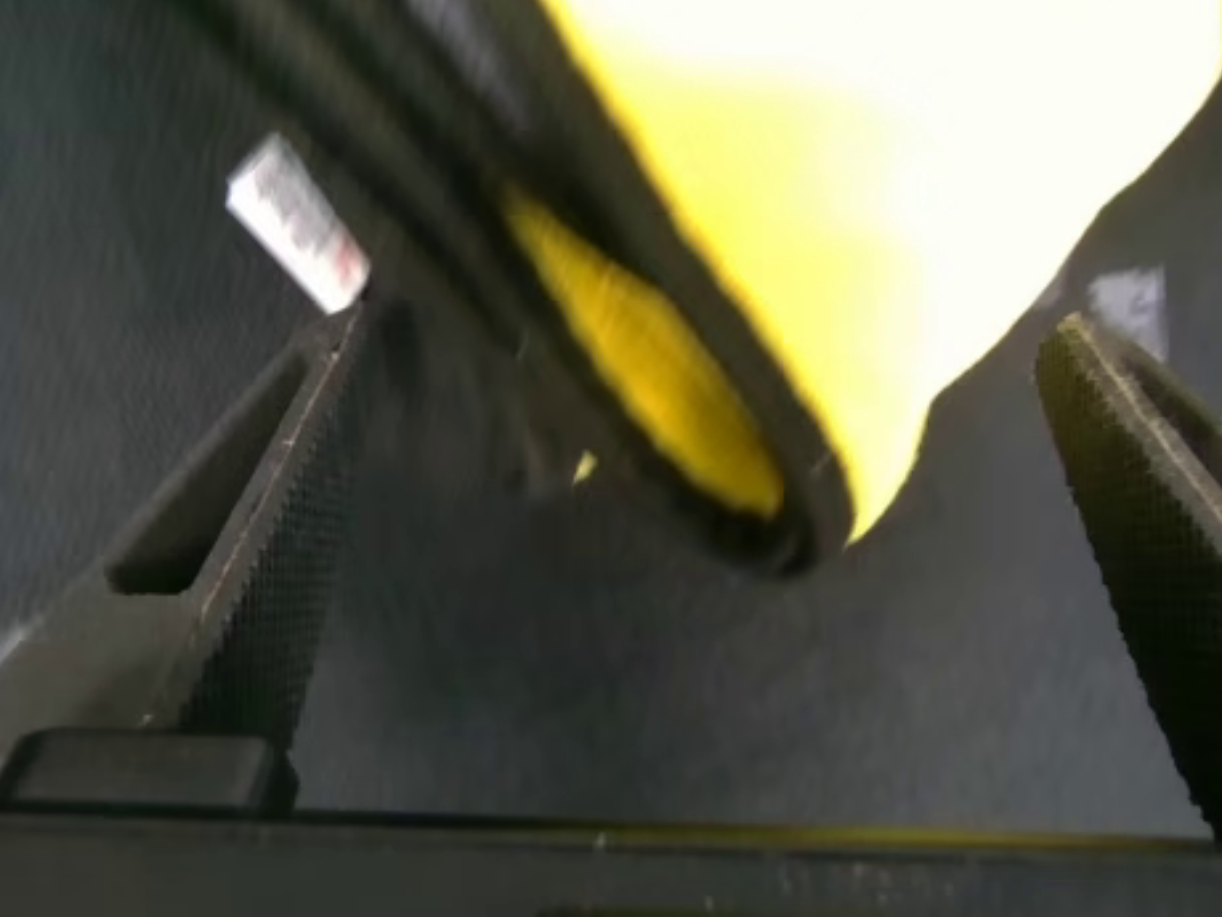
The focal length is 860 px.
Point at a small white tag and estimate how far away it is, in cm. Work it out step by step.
Pixel: (274, 198)
Opposite edges: (245, 163), (363, 289)
Span in the image = √((363 − 245)² + (289 − 163)²) = 173 px
True span ≈ 2.4 cm
Depth = focal length × true span ÷ span in the image = 860 × 2.4 ÷ 173 = 11.9 cm
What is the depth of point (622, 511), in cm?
16.1
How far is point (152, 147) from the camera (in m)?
0.122
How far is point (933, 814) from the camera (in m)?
0.212
